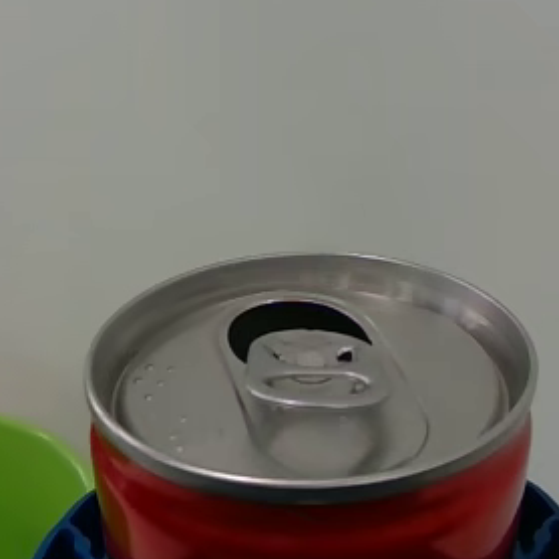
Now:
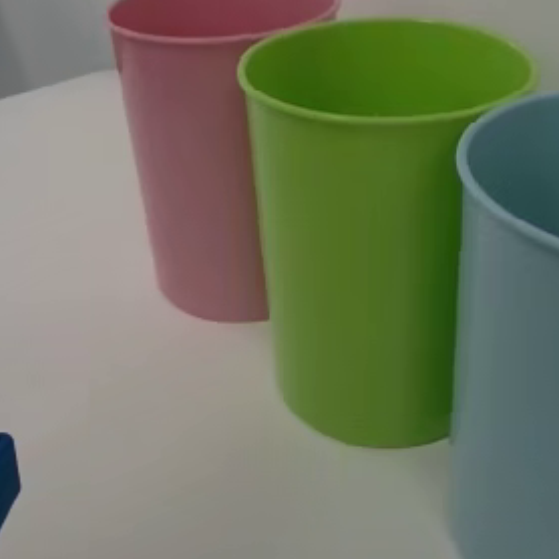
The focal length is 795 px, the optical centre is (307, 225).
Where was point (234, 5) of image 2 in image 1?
out of view
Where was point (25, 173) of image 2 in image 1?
out of view
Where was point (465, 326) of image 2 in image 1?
out of view
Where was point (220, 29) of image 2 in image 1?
out of view
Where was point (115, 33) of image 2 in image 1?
out of view
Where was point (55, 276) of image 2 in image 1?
out of view
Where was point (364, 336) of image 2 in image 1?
out of view
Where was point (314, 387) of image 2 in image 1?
out of view
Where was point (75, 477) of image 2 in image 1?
out of view
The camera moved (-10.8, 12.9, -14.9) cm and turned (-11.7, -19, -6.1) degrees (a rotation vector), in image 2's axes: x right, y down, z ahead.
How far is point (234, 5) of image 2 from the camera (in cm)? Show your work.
Match in image 1: out of view, so can't triangulate
Estimated depth ≈ 61.9 cm
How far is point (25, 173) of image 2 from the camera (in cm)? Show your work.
Match in image 1: out of view, so can't triangulate
Estimated depth ≈ 81.9 cm
